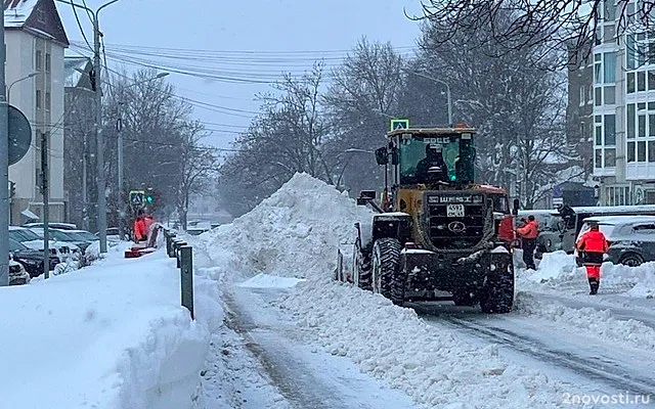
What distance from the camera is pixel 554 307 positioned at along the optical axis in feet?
56.1

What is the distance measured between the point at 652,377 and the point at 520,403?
8.93 ft

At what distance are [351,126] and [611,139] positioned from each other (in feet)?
46.2

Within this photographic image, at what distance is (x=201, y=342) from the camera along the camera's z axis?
784 centimetres

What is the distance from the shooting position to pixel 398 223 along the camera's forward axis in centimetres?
1814

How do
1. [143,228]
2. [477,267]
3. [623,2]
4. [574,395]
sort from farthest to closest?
[143,228] > [477,267] > [623,2] > [574,395]

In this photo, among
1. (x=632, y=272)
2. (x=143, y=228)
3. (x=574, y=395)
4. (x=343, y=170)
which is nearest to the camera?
(x=574, y=395)

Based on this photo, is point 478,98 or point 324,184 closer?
point 324,184

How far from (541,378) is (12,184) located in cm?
1131

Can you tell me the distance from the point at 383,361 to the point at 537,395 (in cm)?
270

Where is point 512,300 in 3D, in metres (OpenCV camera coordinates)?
(3.13, 1.62, 17.80)

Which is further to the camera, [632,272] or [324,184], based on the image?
[324,184]

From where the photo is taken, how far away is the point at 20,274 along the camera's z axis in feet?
76.1

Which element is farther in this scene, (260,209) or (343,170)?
(343,170)

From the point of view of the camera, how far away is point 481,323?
53.5 feet

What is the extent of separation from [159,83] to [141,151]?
23.6 ft

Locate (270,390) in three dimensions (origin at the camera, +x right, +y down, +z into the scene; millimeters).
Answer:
(-547, 1790, 10133)

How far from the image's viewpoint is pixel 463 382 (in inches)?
370

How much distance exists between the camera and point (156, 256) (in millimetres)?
16703

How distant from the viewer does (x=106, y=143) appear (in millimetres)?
65250

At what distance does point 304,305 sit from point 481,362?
8379 millimetres

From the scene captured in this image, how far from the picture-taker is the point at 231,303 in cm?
2027

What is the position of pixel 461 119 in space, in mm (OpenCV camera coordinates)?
(6340, -4057, 49906)
